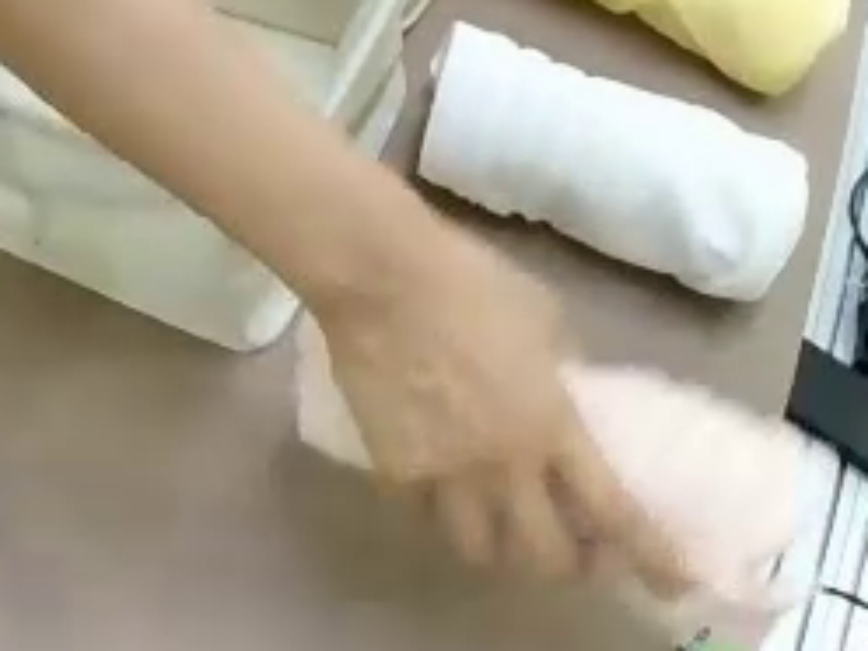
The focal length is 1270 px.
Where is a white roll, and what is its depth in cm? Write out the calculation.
Location: (652, 180)
Opposite edges: (438, 98), (801, 237)
Apparent span = √((801 - 438)² + (237 - 98)²) = 389 px
Actual span ≈ 20.8 cm
Distance = focal length · actual span / apparent span = 1270 · 20.8 / 389 = 67.9 cm
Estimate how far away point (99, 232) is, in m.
0.612
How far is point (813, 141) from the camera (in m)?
0.752
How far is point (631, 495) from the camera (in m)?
0.492
